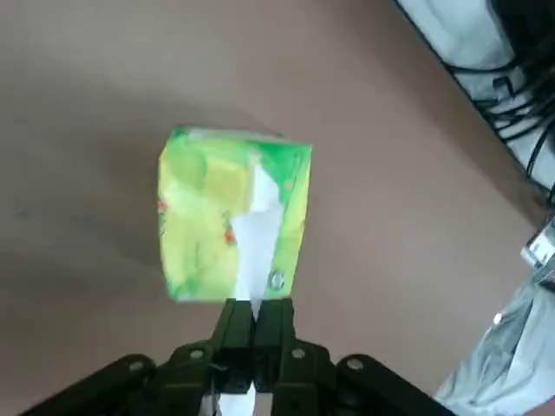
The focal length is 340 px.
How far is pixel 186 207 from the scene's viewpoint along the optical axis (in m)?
0.241

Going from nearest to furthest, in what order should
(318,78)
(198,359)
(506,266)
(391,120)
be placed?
(198,359)
(318,78)
(391,120)
(506,266)

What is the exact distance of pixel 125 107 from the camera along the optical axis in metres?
0.252

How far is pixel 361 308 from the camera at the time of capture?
1.275 ft

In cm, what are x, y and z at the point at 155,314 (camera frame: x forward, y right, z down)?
(30.8, -11.5, 9.5)

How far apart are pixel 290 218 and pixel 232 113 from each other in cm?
10.0

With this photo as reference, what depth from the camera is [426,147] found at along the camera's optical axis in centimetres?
35.2

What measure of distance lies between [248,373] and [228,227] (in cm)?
14.6

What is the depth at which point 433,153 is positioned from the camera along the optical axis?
1.174ft

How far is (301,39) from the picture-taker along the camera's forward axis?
279 millimetres

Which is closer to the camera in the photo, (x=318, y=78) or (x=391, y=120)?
(x=318, y=78)

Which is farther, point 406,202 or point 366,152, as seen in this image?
point 406,202

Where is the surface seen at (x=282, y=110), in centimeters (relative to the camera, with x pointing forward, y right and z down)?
(29.1, 0.2, -8.8)

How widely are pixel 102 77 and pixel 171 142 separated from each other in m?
0.071

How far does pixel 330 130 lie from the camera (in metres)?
0.312

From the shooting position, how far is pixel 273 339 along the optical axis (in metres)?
0.114

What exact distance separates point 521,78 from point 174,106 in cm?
34.0

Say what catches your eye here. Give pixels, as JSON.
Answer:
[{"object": "pack", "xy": [233, 213]}]
